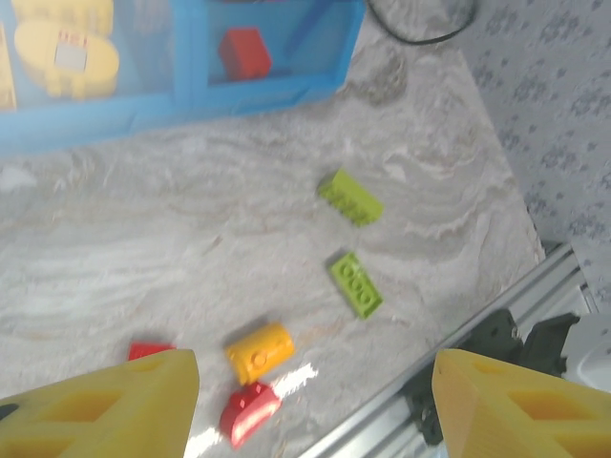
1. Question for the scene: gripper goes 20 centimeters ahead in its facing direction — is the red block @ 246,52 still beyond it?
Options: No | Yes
Yes
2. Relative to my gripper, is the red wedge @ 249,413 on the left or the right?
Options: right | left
left
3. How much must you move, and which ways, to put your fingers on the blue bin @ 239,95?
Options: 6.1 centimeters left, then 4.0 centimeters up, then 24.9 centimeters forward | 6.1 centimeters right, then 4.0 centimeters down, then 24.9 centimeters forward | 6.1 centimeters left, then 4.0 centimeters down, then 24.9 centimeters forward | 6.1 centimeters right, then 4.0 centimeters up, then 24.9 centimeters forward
6.1 centimeters left, then 4.0 centimeters up, then 24.9 centimeters forward
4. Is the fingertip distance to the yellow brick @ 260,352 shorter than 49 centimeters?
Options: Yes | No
Yes
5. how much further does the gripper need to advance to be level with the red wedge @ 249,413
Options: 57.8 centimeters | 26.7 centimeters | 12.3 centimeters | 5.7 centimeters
12.3 centimeters
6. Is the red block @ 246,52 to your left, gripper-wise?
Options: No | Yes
Yes
